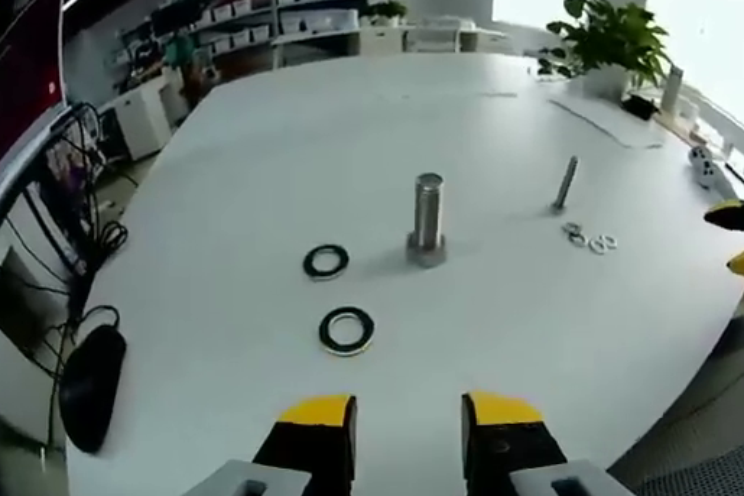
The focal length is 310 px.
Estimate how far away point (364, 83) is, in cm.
59.8
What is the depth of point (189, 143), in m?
0.43
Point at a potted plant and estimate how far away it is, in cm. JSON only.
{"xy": [611, 46], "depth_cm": 57.3}
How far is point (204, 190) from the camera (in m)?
0.32
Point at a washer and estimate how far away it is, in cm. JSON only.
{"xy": [348, 313], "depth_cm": 20.3}
